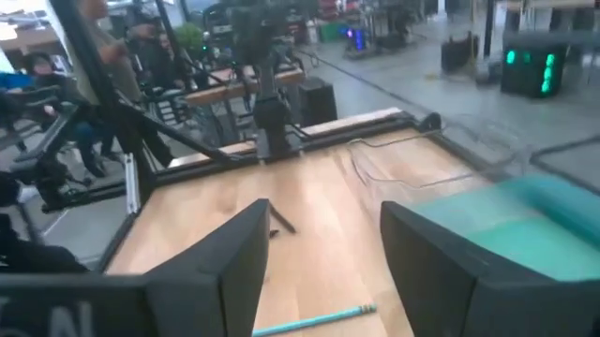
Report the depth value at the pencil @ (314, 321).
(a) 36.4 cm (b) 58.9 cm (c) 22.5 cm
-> (a)
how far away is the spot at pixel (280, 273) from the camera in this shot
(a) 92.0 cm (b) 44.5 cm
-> (b)
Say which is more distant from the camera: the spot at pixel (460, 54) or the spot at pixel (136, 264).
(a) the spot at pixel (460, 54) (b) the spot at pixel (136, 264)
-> (a)
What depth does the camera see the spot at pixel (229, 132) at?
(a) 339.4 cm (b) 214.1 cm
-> (b)
